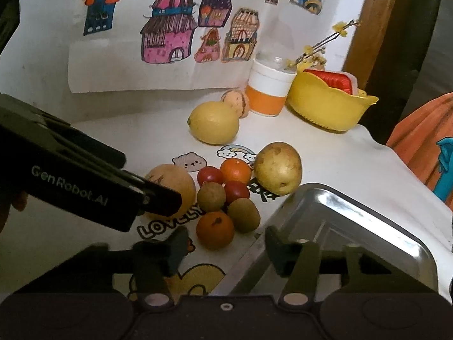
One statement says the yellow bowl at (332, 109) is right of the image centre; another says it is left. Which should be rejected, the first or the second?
the second
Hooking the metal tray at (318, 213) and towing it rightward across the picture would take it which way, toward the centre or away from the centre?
away from the centre
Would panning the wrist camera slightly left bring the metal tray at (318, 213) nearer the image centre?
no
